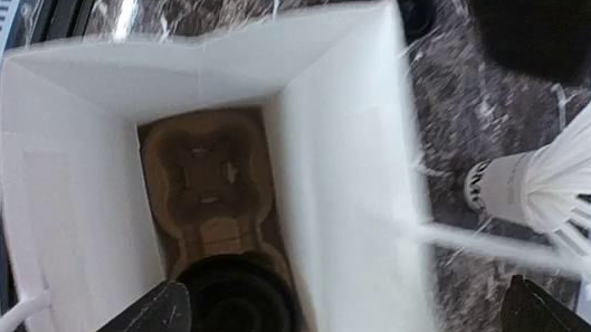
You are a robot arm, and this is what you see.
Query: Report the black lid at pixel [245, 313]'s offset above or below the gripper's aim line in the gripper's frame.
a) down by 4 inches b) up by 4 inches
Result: a) down by 4 inches
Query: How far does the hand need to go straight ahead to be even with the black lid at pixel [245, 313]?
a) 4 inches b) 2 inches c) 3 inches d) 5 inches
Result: c) 3 inches
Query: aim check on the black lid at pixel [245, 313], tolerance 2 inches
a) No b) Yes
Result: a) No
